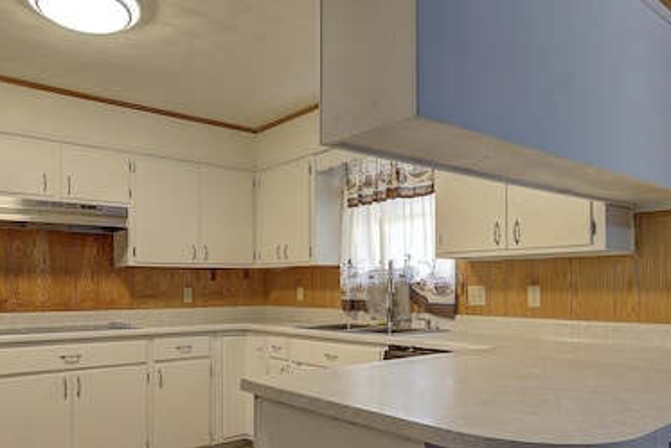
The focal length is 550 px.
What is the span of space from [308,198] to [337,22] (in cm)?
270

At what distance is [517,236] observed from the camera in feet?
8.83

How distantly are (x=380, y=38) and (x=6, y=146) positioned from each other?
2926 mm

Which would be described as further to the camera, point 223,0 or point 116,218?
point 116,218

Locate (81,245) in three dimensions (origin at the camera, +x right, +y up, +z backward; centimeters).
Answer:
(-181, -16, -382)

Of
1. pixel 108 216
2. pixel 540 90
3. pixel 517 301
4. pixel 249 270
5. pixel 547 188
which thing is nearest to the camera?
pixel 540 90

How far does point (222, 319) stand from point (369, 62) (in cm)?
350

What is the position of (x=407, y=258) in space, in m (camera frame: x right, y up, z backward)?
(0.47, -0.23, -3.62)

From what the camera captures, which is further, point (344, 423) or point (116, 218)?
point (116, 218)

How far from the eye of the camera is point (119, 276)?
13.0 ft

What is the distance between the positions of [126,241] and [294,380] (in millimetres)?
2673

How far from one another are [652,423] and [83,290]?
3.63 m

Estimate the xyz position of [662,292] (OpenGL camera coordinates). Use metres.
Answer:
(1.45, -0.31, -2.49)

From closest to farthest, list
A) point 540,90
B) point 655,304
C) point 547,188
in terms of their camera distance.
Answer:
point 540,90 → point 547,188 → point 655,304

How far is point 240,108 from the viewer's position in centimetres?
407

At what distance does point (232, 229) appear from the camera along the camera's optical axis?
4298mm

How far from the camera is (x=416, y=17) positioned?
118 cm

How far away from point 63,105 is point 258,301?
216 cm

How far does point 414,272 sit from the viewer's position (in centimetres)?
356

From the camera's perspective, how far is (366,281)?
3.87m

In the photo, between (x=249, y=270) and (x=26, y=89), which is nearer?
(x=26, y=89)

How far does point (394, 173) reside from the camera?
3724mm

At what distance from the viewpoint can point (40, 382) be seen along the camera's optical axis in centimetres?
300
